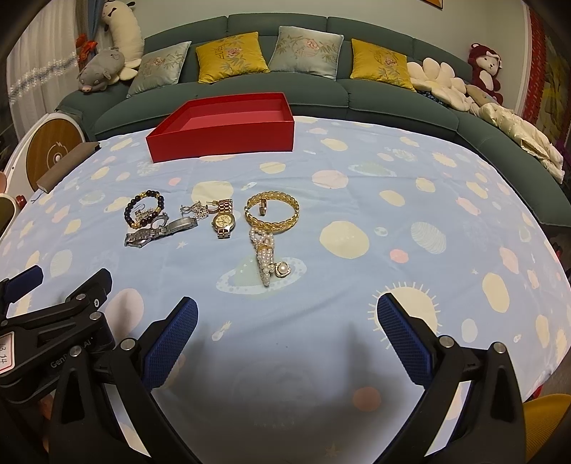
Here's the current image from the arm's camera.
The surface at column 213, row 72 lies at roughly 97.9 centimeters from the camera.
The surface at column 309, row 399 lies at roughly 11.0 centimeters from the camera.
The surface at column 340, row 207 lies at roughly 23.8 centimeters from the camera.
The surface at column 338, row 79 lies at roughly 103.7 centimeters from the camera.
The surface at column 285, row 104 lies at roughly 40.8 centimeters from the camera.
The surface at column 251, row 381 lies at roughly 11.9 centimeters from the camera.
